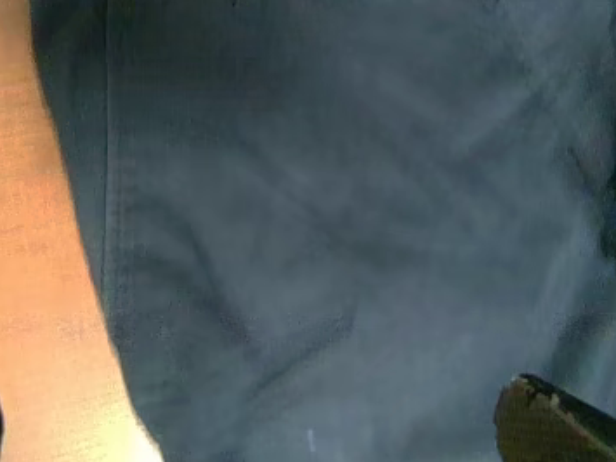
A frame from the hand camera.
Forward distance along the gripper's pointing direction, fingertips to the dark garment near <344, 68>? Reply in plain English. Answer: 8.2 in in the pointing direction.
Which side would I find the dark garment near <344, 68> on relative to my fingers, left or right? Reply in plain English. Answer: It's right for the dark garment near <344, 68>.
Along the tool's up/down axis, how far is the dark garment near <344, 68> from the gripper's pointing line? Reply in plain English. Answer: Looks like 0.5 in up.
